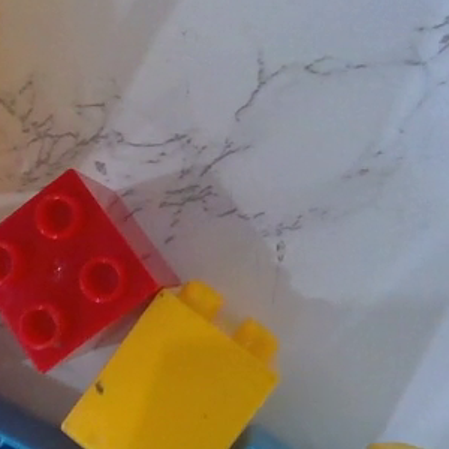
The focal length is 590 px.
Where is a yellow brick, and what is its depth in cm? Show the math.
Location: (169, 397)
Opposite edges: (118, 348), (236, 437)
Size in pixels = √((236 - 118)² + (437 - 348)²) = 148 px
Physical size ≈ 3.1 cm
Depth = focal length × physical size / size in pixels = 590 × 3.1 / 148 = 12.4 cm
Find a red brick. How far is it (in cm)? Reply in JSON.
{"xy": [62, 267], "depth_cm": 12.3}
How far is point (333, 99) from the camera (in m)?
0.15
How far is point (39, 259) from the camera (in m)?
0.12
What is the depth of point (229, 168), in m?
0.16
